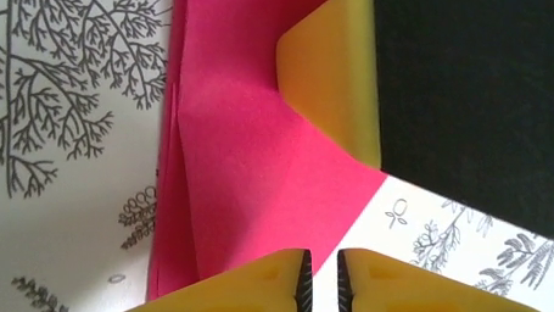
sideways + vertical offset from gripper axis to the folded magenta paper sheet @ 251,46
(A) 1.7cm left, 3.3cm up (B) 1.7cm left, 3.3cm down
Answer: A
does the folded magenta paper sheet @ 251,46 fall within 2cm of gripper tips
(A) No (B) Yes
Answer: A
